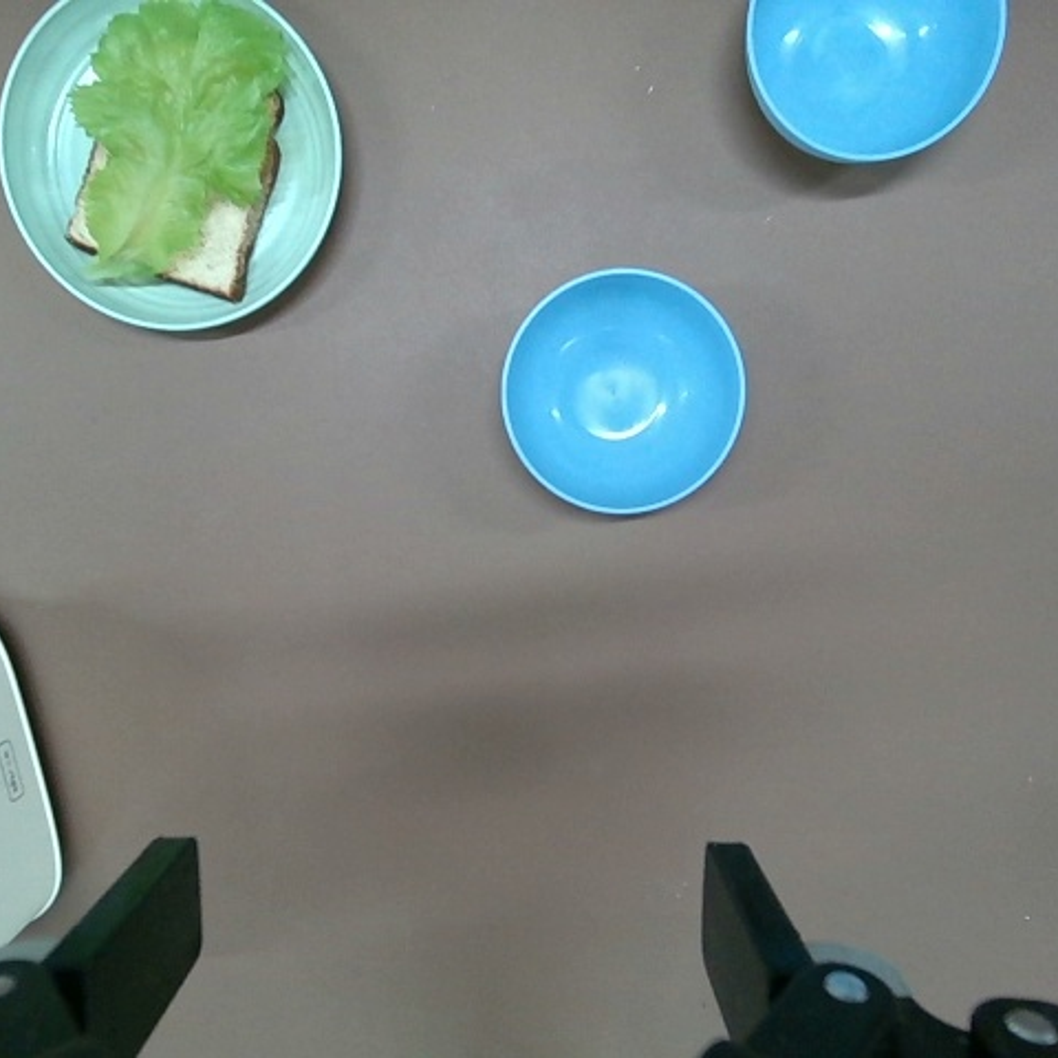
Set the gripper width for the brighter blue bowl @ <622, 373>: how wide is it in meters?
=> 0.136 meters
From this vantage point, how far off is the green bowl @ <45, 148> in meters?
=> 0.502 meters
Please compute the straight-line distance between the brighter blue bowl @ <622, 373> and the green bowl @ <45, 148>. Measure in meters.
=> 0.367 meters
